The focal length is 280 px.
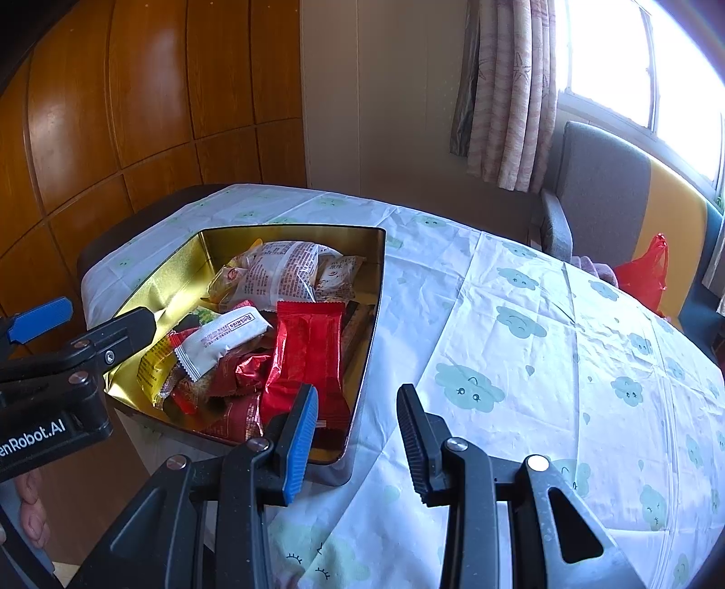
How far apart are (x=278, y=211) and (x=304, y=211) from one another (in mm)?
57

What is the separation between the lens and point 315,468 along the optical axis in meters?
0.13

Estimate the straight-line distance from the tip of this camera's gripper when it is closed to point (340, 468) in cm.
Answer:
5.1

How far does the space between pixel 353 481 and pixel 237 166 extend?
155.0cm

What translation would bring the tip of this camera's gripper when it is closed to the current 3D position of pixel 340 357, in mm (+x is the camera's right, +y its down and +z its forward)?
(-13, -6, 77)

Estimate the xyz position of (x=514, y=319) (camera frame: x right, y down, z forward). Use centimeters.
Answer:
(18.8, 0.4, 29.3)

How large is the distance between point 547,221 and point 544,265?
36.6 cm

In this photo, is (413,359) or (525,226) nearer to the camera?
(413,359)

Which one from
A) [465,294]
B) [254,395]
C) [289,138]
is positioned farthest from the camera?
[289,138]

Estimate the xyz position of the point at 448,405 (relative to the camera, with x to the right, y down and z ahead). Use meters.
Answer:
(0.077, 0.074, 0.215)

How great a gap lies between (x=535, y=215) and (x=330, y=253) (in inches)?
48.16

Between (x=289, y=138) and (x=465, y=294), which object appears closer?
(x=465, y=294)

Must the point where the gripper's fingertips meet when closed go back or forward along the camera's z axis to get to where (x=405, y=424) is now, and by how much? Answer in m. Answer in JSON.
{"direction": "back", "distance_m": 0.038}

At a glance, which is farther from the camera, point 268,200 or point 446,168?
point 446,168

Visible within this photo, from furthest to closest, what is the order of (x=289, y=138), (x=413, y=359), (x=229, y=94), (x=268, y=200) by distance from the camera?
(x=289, y=138), (x=229, y=94), (x=268, y=200), (x=413, y=359)

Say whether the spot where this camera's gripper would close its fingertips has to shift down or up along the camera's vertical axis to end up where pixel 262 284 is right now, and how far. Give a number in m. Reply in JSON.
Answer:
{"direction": "up", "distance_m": 0.067}

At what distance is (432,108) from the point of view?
3.413 ft

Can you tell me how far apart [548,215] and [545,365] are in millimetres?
617

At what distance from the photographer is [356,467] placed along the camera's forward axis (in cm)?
17.5

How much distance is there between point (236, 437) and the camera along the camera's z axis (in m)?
0.16

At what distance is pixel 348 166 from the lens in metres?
1.51

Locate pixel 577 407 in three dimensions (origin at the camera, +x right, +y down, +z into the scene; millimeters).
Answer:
(220, 91, 201)

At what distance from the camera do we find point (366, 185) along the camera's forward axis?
1529 mm

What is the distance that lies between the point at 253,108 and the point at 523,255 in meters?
1.51

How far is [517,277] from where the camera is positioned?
355 millimetres

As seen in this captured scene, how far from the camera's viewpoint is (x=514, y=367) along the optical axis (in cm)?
24.4

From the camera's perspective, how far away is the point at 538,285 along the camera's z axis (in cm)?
34.2
